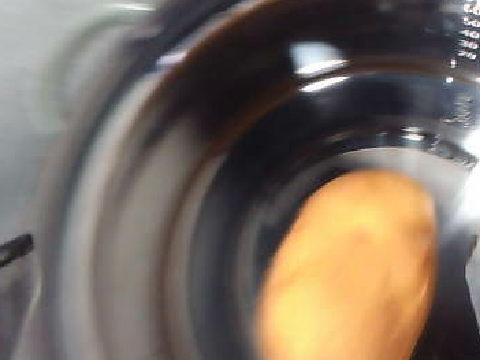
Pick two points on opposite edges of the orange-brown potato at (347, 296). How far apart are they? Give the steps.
True size: about 5.9 cm
Edges: (270, 268), (423, 324)
Apparent size = sqrt((423 - 270)^2 + (324 - 268)^2) = 163 px
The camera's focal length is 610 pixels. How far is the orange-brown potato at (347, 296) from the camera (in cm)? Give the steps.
Distance from the camera = focal length * true size / apparent size = 610 * 5.9 / 163 = 22.1 cm
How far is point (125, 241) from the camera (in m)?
0.24
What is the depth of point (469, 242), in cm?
27.9
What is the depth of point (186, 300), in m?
0.27
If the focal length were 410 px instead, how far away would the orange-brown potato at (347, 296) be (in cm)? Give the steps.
Distance from the camera = focal length * true size / apparent size = 410 * 5.9 / 163 = 14.8 cm
